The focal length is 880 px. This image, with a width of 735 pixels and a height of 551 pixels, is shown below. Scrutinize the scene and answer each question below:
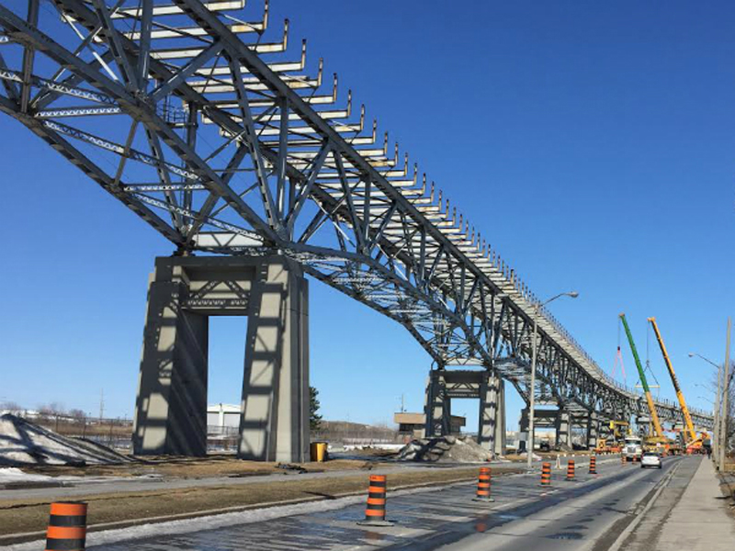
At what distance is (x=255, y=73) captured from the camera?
34.2m

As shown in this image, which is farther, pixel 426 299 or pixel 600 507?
pixel 426 299

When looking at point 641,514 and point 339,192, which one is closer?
point 641,514

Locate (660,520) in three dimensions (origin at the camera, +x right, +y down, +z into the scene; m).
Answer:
(7.12, 5.96, 21.36)

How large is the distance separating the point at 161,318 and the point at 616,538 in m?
26.5

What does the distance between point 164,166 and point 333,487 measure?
12507mm

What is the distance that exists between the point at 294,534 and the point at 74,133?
58.8ft

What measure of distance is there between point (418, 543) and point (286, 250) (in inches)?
960

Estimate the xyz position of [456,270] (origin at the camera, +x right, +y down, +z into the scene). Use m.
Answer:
(7.10, -0.40, 70.25)

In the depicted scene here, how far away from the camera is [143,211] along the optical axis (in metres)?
38.3

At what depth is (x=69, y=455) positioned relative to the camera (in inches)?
1232

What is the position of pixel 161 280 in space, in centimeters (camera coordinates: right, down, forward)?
(-949, 23, 4038)

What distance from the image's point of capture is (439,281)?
227ft

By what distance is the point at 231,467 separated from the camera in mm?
33125

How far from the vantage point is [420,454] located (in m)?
62.4

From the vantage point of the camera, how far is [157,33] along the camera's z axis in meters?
30.5

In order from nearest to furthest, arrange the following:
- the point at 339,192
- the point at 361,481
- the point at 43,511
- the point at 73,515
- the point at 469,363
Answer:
the point at 73,515 < the point at 43,511 < the point at 361,481 < the point at 339,192 < the point at 469,363

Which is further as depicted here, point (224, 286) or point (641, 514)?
point (224, 286)

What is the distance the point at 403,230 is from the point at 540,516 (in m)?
33.0

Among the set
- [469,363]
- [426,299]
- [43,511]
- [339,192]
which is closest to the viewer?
[43,511]

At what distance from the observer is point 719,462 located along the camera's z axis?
227ft

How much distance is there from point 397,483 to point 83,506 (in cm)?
2422

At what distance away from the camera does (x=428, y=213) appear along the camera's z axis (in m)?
54.0
